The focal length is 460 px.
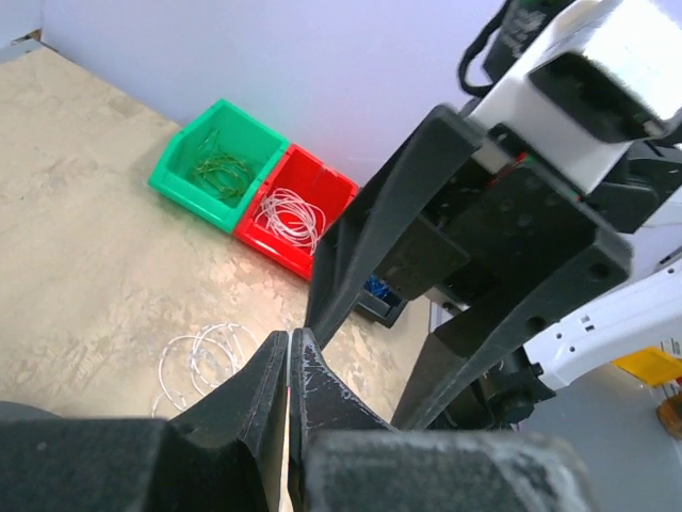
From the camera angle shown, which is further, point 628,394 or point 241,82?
point 628,394

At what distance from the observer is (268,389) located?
0.091 meters

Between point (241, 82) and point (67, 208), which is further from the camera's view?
point (241, 82)

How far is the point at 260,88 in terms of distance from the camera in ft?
2.216

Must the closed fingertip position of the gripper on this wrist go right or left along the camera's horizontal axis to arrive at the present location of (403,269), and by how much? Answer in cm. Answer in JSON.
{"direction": "right", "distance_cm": 4.7}

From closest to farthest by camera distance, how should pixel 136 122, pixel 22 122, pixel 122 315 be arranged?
1. pixel 122 315
2. pixel 22 122
3. pixel 136 122

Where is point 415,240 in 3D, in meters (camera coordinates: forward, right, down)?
(0.220, 0.035, -0.007)

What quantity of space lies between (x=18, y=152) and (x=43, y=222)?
112 mm

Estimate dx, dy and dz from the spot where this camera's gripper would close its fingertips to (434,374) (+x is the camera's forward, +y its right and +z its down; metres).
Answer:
(0.059, 0.057, 0.027)

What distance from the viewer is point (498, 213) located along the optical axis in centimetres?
19.6

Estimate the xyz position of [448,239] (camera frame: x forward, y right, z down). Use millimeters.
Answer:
(212, 49, -7)

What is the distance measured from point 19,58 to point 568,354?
2.597 ft

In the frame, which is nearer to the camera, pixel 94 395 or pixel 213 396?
pixel 213 396

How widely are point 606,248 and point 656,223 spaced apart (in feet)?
0.522

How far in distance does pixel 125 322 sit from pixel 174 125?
363 mm

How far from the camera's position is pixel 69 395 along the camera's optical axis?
1.255ft

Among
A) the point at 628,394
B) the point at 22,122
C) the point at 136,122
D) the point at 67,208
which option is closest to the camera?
the point at 67,208

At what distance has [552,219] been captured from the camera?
0.189 meters

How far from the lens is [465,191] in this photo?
20.7cm

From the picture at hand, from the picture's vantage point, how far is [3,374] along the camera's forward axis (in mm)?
367

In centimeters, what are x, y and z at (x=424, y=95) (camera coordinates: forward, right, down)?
(63.7, 11.4, -22.0)

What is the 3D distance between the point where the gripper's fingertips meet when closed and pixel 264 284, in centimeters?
44.3

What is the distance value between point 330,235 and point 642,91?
0.455 ft

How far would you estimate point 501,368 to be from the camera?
0.502 m

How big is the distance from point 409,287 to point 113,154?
50.7cm

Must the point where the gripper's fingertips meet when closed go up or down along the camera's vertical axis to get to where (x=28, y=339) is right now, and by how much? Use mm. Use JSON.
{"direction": "down", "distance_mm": 49}

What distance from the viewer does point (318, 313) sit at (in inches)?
8.02
